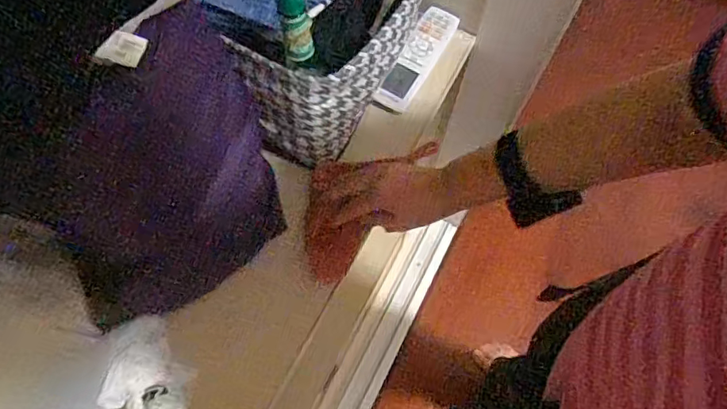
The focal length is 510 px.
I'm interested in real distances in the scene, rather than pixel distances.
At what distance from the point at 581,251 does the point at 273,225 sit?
871 mm

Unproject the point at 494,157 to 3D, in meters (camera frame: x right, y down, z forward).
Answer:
(0.129, -0.046, 0.498)

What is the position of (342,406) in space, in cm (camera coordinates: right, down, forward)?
(-4.7, 45.6, 116.8)

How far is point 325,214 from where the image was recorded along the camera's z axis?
1.847 ft

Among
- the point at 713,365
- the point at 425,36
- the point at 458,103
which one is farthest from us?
the point at 458,103

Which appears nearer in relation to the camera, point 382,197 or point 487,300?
point 382,197

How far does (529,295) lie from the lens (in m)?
1.24

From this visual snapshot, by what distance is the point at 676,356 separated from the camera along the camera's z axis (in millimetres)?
262

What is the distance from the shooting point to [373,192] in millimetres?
556

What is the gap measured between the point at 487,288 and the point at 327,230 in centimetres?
78.0

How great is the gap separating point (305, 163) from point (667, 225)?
35.26 inches

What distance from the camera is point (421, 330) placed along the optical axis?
48.83 inches

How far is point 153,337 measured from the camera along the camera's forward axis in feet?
1.69

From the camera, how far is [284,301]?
561mm

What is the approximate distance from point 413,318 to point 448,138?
57.3cm

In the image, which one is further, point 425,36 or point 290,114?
point 425,36

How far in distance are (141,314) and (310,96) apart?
0.899ft

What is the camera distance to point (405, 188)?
1.789 feet

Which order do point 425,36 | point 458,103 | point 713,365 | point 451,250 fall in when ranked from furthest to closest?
point 451,250, point 458,103, point 425,36, point 713,365

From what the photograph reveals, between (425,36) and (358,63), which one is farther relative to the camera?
(425,36)

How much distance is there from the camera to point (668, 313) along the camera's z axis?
276mm

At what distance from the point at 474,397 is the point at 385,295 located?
32.9 cm

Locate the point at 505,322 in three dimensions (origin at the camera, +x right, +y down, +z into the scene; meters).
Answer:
(0.348, 0.288, 1.249)
